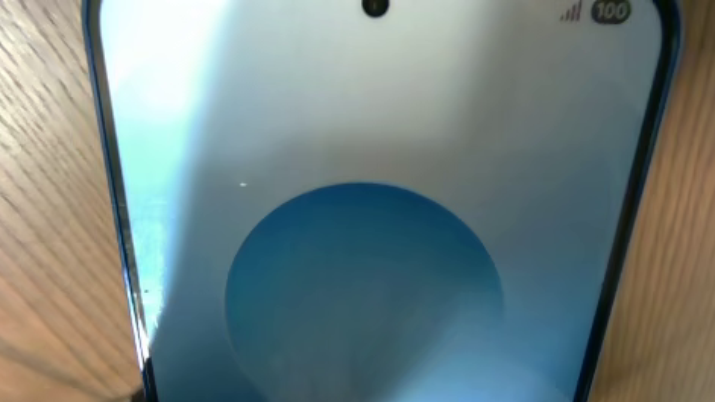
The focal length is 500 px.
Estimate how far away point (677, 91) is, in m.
0.184
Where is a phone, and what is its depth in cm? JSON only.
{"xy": [380, 152], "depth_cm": 6.9}
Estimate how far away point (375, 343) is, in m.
0.080
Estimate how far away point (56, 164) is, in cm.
16.8
